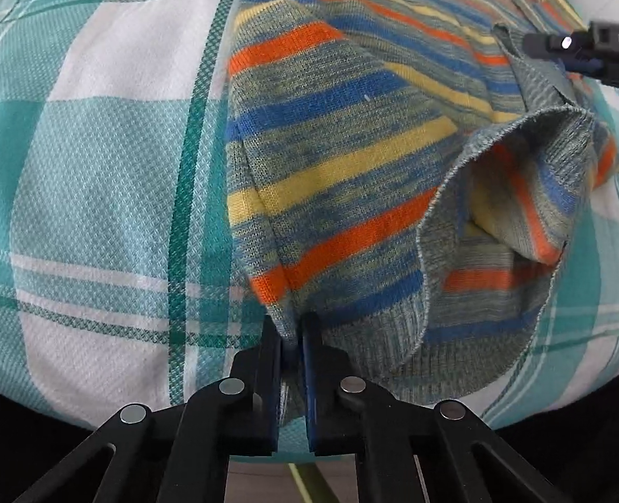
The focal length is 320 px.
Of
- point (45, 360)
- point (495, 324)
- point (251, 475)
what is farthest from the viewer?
point (251, 475)

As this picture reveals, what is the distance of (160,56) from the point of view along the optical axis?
0.11 meters

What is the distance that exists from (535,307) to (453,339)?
0.181ft

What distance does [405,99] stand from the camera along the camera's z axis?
0.390 feet

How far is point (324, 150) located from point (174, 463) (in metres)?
0.11

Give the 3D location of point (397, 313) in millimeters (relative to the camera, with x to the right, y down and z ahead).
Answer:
(34, 24, 117)

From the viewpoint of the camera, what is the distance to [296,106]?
111 mm

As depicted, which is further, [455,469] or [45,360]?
[45,360]

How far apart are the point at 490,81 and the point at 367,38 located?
3.54 inches

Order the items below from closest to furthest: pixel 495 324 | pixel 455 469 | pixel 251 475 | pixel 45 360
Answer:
1. pixel 455 469
2. pixel 45 360
3. pixel 495 324
4. pixel 251 475

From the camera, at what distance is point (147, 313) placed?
104 millimetres

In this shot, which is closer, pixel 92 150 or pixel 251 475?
pixel 92 150

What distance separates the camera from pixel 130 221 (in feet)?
0.33

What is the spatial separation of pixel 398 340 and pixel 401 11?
0.19 meters

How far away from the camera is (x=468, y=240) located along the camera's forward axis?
0.430ft

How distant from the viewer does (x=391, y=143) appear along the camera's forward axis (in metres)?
0.12

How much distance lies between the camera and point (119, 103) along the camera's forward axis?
0.343ft

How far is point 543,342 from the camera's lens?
5.57 inches

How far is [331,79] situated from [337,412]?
0.378 feet

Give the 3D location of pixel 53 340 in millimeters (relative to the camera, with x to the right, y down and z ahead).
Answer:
(-105, 39, 98)

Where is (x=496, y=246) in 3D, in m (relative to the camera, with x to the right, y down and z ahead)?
(0.088, -0.002, 0.132)

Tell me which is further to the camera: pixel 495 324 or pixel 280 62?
pixel 495 324

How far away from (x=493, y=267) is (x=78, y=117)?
0.19 metres
